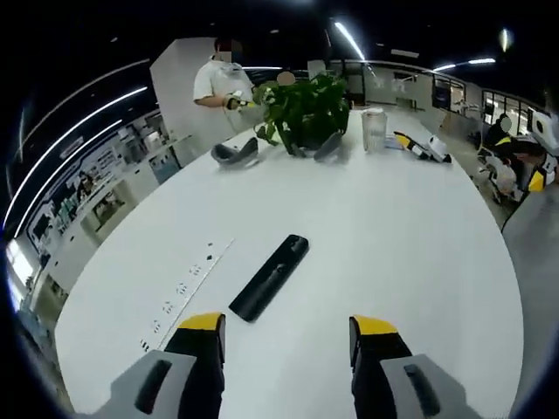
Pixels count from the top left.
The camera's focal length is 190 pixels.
(1) What distance is the point at x=277, y=269 from the camera at?
(A) 0.249 m (B) 0.543 m (C) 1.183 m
Solution: A
(2) From the camera, how far is the point at x=404, y=296?
(A) 0.088 m (B) 0.191 m
Solution: B
(3) Camera distance of the point at x=285, y=374?
(A) 0.244 m (B) 0.631 m (C) 0.152 m (D) 0.392 m
Solution: C
(4) How far apart, point to point, are the point at x=404, y=296 and the point at x=381, y=329?
(A) 0.270 m (B) 0.150 m
Solution: B
(5) The point at x=315, y=346 and the point at x=185, y=88: which one is nearer to the camera?
(A) the point at x=315, y=346 (B) the point at x=185, y=88
Solution: A
